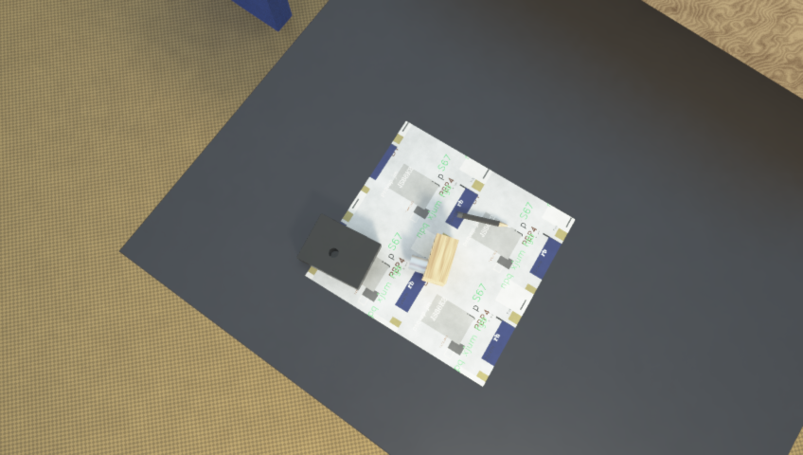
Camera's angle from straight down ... 12 degrees
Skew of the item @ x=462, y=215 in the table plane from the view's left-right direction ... 13 degrees
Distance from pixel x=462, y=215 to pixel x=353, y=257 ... 21.7 cm
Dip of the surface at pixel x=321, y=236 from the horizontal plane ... 0 degrees
